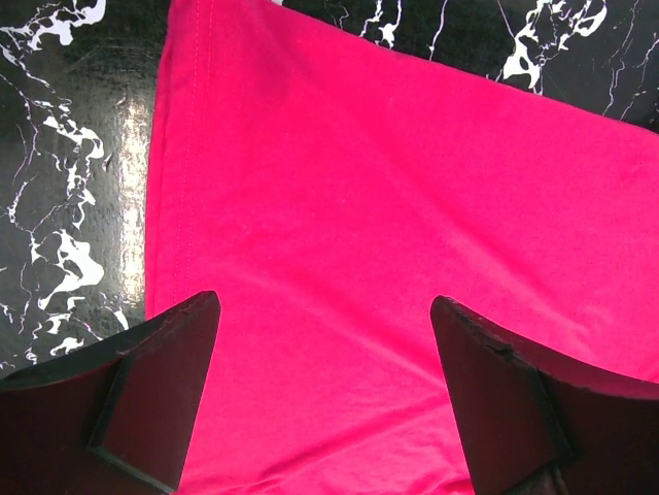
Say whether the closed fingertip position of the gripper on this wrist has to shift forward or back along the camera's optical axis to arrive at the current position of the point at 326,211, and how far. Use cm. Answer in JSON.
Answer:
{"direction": "forward", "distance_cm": 11.9}

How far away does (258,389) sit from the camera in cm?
32.1

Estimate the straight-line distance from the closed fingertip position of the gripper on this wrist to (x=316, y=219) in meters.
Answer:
0.126

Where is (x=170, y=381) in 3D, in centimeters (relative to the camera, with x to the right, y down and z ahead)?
(-4.2, 3.4, 10.3)

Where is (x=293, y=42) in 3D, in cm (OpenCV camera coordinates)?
(-2.1, -11.5, 22.1)

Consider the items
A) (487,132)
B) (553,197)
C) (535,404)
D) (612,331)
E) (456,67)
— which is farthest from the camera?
(612,331)

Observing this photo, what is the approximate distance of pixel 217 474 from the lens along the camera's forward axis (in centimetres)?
35.2

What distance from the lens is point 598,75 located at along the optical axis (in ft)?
0.880

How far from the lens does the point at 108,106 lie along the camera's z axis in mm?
216

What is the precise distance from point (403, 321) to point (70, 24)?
28.1 centimetres

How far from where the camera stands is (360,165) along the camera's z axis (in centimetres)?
25.9

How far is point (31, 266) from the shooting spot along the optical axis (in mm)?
244

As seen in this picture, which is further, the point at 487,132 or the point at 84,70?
the point at 487,132

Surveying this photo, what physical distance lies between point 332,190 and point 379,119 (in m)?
0.053

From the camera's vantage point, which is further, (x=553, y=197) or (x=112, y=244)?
(x=553, y=197)

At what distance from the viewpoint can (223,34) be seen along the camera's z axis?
8.35 inches

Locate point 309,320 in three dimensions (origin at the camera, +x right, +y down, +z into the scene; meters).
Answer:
(-0.016, 0.052, 0.302)

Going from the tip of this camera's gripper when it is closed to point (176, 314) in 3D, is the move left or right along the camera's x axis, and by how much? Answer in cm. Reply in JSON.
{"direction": "left", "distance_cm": 4.2}

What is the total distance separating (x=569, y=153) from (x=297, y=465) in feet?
1.135

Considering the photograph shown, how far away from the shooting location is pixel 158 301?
0.886 ft

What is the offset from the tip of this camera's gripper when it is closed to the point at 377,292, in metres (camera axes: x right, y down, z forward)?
(0.037, 0.012, 0.155)

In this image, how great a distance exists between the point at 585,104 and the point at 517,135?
0.054 meters

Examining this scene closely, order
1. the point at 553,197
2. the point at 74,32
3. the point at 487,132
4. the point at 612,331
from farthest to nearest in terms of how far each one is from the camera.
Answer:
1. the point at 612,331
2. the point at 553,197
3. the point at 487,132
4. the point at 74,32

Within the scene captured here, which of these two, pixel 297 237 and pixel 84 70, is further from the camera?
pixel 297 237

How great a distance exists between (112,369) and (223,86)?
0.186 meters

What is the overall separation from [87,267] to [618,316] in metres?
0.445

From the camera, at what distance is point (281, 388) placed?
325mm
